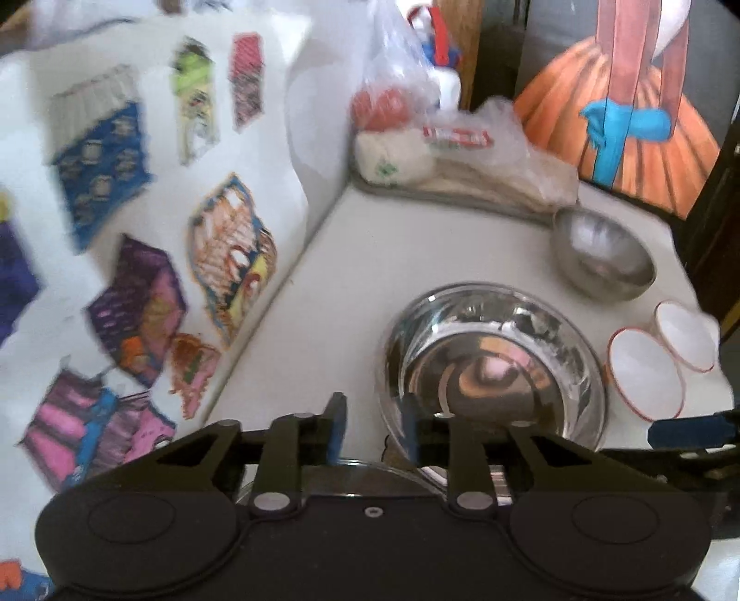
From the lens, the shiny steel bowl located at (495,364) is about 0.244 m away.
The matte steel bowl located at (601,254) is at a depth of 0.312 m.
Taking depth into account, the shiny steel bowl located at (495,364) and the matte steel bowl located at (601,254) are 0.201 m apart.
Taking depth into account, the spot at (356,303) and the spot at (193,420) are 0.159 m apart.
Of the spot at (532,213) and the spot at (356,303), the one farther from the camera is the spot at (532,213).
Seen from the camera, the spot at (193,420) lies at a depth of 0.201 m.
distance from the spot at (532,213) to the spot at (185,369) is roughly 0.396 m
Measured from the camera, the spot at (185,369) is 0.183 m away.
